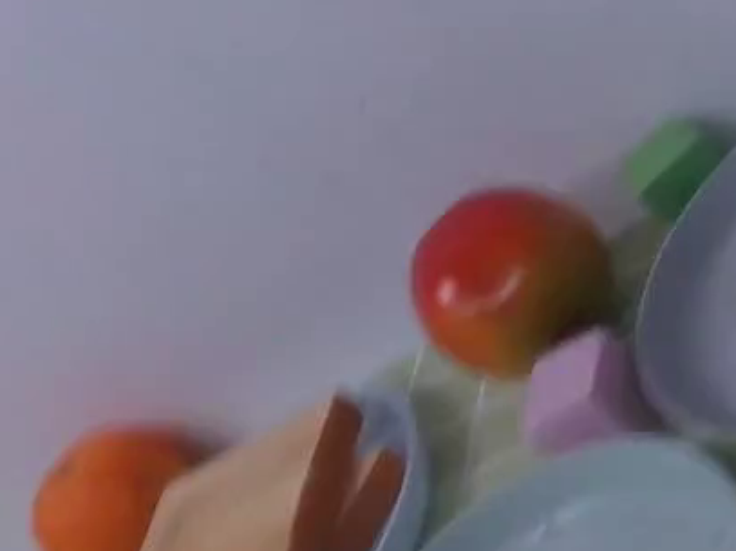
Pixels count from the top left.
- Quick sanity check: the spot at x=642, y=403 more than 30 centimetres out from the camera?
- yes
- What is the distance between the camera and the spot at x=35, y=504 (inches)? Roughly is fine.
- It's roughly 32 inches from the lens.
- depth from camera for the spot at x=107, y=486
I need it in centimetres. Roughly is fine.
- Estimated at 78 centimetres.
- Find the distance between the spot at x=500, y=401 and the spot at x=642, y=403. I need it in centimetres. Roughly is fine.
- Best guess: 11 centimetres.
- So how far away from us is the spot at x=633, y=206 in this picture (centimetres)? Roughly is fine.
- That's 67 centimetres.
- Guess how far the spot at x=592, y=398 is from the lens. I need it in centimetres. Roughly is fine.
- Somewhere near 54 centimetres.
